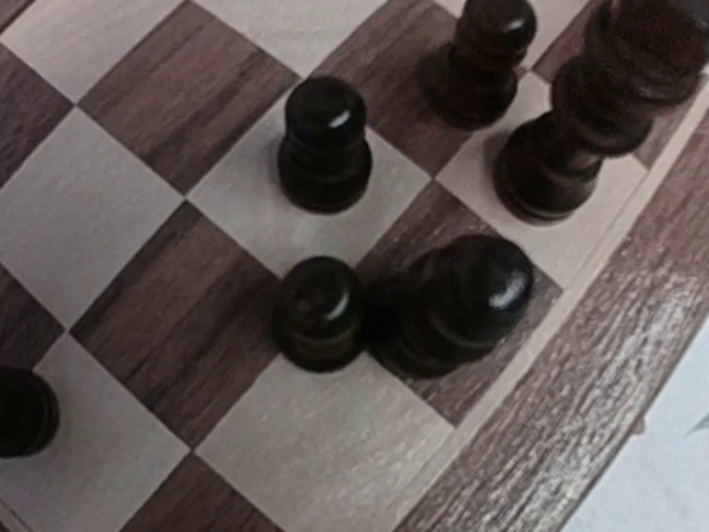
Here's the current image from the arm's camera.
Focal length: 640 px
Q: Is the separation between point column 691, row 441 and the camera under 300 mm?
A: yes
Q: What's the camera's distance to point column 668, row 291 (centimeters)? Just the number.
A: 10.7
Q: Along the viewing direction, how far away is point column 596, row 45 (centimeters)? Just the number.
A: 6.8
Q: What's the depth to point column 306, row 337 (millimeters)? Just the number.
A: 78
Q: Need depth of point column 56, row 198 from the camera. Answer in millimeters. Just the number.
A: 105
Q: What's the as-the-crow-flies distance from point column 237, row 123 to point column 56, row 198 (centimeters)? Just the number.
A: 3.5
